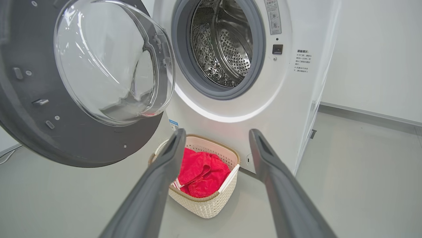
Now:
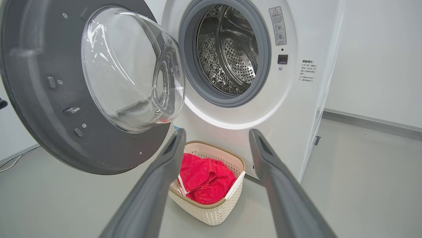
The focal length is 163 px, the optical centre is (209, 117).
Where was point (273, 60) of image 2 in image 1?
[268, 50]
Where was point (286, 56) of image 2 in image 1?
[281, 46]
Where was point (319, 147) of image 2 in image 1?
[315, 140]
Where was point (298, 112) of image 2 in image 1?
[293, 104]
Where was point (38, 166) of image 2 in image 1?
[32, 160]
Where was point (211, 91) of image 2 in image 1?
[206, 84]
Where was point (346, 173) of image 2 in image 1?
[341, 166]
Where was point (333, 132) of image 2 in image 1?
[329, 125]
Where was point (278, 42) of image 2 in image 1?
[272, 31]
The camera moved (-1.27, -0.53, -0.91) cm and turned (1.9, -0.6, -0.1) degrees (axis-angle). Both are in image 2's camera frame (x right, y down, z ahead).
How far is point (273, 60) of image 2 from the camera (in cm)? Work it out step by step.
Match in image 1: (268, 50)
Lens distortion: small
With the camera's turn undone = (268, 50) rotated by (-1.9, 0.6, 0.1) degrees = (269, 56)
Shift in x = 269 - 273 = -4 px, too small to triangulate
Estimated depth ≈ 38.1 cm
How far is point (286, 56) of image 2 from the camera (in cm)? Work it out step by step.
Match in image 1: (281, 46)
Lens distortion: small
With the camera's turn undone = (281, 46) rotated by (-1.9, 0.6, 0.1) degrees = (282, 52)
Shift in x = 282 - 286 = -4 px, too small to triangulate
Estimated depth ≈ 35.8 cm
